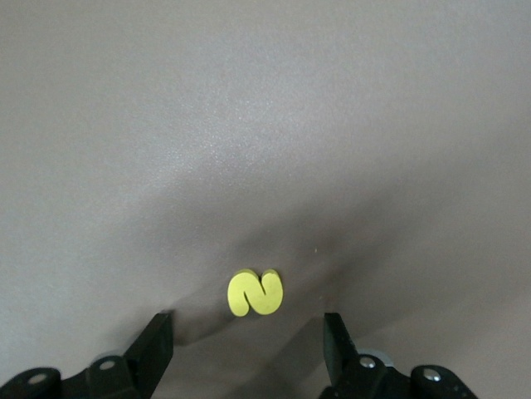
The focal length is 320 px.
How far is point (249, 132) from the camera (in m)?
0.146
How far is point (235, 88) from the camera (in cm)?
14.5
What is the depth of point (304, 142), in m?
0.147
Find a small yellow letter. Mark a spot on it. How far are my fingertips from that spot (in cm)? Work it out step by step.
Where the fingertips would meet: pixel (247, 325), depth ≈ 16.4 cm
Small yellow letter: pixel (246, 291), depth ≈ 14.8 cm
Ahead = object depth − fingertip depth = 14.8 − 16.4 = -1.6 cm
Right of the fingertips ≈ 0.0 cm
Down from the fingertips ≈ -2.2 cm
Total distance = √(ahead² + right² + down²) = √((-1.6)² + 0.0² + (-2.2)²) = 2.7 cm
